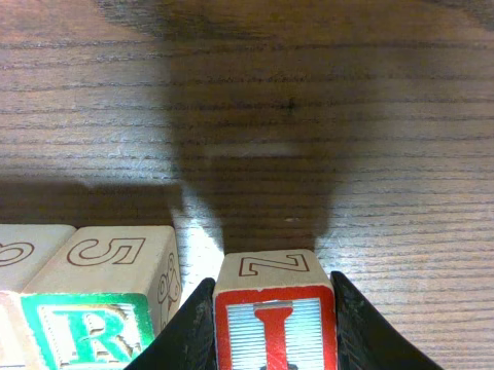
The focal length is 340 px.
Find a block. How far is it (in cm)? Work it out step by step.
Pixel: (273, 296)
Edges: (215, 312), (335, 309)
Apparent size = √((335 − 215)² + (312 − 309)²) = 120 px
Real size ≈ 2.9 cm
Distance from the camera = focal length × real size ÷ apparent size = 340 × 2.9 ÷ 120 = 8.2 cm
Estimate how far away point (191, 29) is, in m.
0.084
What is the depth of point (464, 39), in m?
0.087
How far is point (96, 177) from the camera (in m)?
0.098
